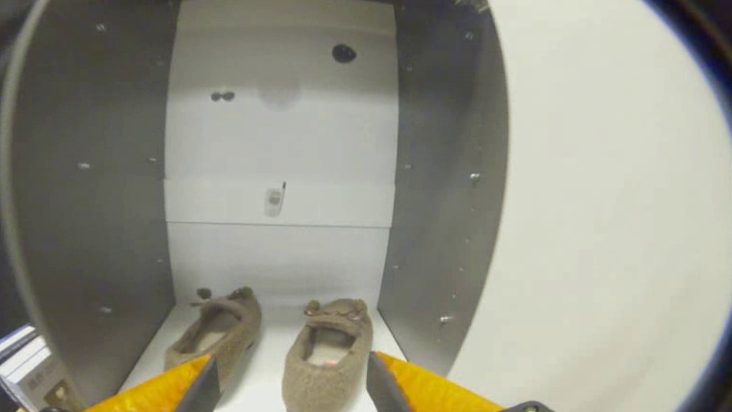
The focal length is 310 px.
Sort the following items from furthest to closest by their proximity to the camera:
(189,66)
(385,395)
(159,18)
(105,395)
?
(189,66) > (159,18) > (105,395) > (385,395)

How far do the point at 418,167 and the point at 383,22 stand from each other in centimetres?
30.5

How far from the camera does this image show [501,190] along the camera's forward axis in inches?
8.59

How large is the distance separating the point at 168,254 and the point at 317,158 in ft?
0.950

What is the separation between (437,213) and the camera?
0.337 m

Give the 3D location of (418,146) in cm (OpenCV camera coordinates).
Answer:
(7.0, -8.8, 40.0)

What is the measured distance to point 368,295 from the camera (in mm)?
510

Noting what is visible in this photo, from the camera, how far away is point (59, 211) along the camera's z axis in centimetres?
14.8

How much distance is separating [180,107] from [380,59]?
1.051ft

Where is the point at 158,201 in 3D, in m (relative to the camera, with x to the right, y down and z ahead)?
(-0.286, -0.015, 0.368)

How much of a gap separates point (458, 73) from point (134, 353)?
50.1 cm

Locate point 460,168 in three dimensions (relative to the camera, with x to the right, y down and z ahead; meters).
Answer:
(0.091, -0.042, 0.291)

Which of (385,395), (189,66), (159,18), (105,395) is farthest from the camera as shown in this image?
(189,66)

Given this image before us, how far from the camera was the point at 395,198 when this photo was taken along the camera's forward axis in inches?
19.25

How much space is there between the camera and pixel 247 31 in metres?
0.396

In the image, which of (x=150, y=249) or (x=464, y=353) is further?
(x=150, y=249)

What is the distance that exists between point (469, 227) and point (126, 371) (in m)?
0.395

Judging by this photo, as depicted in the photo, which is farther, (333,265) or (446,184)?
(333,265)

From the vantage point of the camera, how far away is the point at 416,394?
0.331 feet

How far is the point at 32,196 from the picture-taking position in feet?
0.380

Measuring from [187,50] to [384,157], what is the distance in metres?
0.365

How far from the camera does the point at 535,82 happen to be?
0.606ft

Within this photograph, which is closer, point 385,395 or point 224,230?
point 385,395
